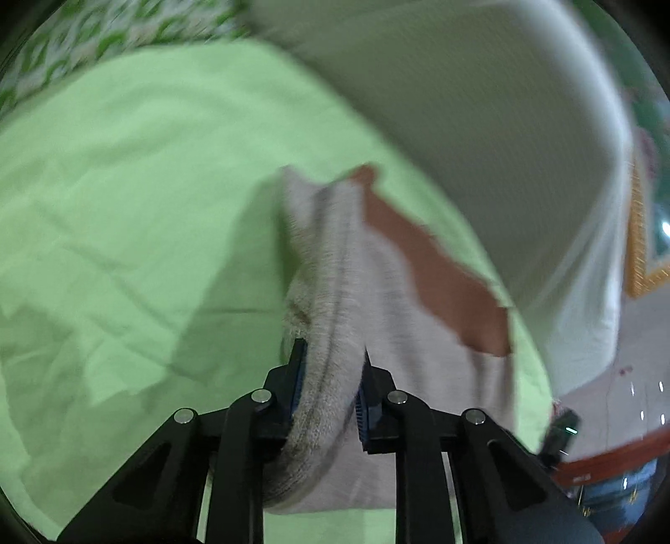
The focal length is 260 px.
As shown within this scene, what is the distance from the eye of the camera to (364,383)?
0.091 metres

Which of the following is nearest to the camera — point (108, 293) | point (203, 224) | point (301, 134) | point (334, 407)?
point (334, 407)

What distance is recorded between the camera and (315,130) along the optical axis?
0.891 feet

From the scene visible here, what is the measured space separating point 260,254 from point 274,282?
0.026m

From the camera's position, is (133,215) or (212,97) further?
(212,97)

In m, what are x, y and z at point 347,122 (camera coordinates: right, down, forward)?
(0.023, -0.212, 0.300)

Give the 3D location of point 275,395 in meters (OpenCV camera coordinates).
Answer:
(-0.018, 0.038, 0.079)

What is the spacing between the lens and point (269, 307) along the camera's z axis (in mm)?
200

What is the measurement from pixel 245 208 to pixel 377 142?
0.736ft

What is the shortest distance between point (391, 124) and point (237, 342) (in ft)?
1.095

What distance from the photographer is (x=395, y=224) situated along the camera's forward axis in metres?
0.251

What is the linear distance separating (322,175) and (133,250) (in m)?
0.201

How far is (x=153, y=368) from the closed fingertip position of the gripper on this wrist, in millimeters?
118

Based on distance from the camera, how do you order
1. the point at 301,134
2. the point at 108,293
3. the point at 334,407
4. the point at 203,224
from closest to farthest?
the point at 334,407
the point at 108,293
the point at 203,224
the point at 301,134

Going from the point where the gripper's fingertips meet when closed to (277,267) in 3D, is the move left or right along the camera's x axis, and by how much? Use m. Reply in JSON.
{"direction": "left", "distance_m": 0.044}

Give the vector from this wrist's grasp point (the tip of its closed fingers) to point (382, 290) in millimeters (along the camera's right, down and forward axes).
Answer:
(45, -26, 89)

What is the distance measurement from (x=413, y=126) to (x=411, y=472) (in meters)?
0.374

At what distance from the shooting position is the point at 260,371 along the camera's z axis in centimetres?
18.0

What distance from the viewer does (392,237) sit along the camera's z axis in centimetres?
24.4

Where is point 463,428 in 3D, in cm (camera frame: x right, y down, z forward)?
(4.1, 4.6, 6.3)

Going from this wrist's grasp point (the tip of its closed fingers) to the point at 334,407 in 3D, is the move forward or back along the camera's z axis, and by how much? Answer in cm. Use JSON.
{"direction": "back", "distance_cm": 5.0}

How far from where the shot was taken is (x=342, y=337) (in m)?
0.100

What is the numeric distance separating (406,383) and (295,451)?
0.162 metres

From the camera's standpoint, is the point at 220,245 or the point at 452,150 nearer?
the point at 220,245

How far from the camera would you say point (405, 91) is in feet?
0.874

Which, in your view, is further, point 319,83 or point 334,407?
point 319,83

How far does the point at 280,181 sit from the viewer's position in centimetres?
23.5
